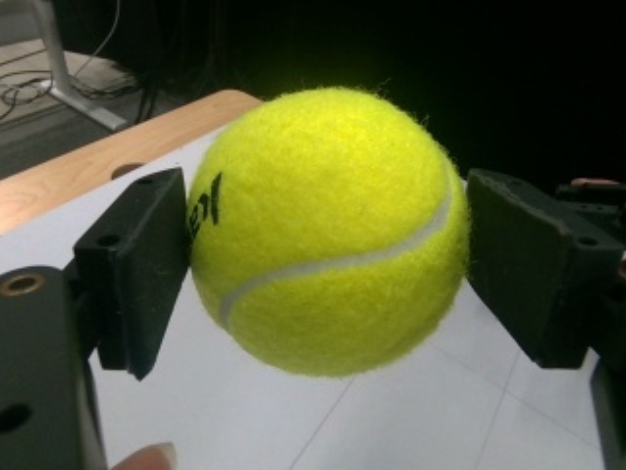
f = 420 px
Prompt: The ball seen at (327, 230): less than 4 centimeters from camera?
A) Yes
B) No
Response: B) No

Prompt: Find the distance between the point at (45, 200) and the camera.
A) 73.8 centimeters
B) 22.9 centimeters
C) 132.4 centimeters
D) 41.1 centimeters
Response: D) 41.1 centimeters

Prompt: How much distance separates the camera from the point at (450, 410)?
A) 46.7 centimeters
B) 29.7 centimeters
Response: B) 29.7 centimeters

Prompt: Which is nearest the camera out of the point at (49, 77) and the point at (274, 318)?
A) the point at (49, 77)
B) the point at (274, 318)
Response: B) the point at (274, 318)

